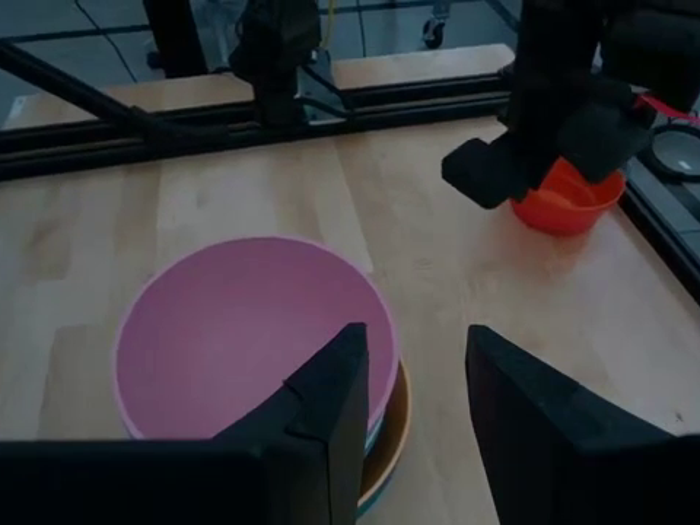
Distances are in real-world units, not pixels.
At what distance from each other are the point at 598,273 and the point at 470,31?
2.318 m

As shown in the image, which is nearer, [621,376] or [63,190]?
[621,376]

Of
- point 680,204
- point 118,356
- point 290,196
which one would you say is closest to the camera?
point 118,356

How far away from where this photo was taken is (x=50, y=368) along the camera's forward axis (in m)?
0.421

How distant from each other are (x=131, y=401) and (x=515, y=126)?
332mm

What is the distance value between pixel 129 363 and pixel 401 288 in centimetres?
27.5

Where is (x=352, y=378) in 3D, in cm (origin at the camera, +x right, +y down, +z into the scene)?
(0.0, 1.9, 7.8)

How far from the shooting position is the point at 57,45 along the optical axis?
2261 millimetres

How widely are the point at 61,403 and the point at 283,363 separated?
220 mm

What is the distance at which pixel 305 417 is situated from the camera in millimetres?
65

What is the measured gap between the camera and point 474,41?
2351mm

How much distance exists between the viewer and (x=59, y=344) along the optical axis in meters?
0.435

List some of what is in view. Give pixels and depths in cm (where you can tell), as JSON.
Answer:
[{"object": "red-orange bowl", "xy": [570, 201]}, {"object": "black frame rail", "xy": [261, 123], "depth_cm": 60.7}]

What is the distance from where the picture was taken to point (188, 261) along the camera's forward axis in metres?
0.290

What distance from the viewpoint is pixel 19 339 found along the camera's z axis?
1.446ft

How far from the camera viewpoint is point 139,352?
0.261 m

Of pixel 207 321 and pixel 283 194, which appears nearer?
pixel 207 321

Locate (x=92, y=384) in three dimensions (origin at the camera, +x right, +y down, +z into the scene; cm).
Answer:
(-21.9, 10.4, 41.1)
